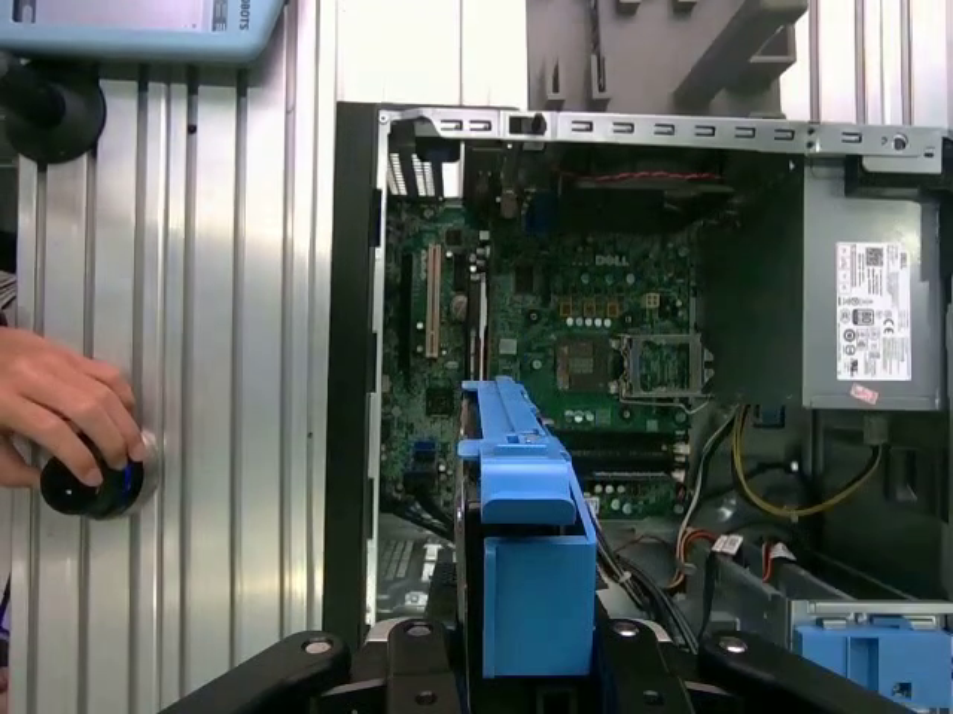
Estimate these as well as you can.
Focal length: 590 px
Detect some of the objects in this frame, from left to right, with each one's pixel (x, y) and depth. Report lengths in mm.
blue drive bracket: [541, 548], 111 mm
green motherboard: [597, 329], 464 mm
blue drive bracket: [909, 667], 311 mm

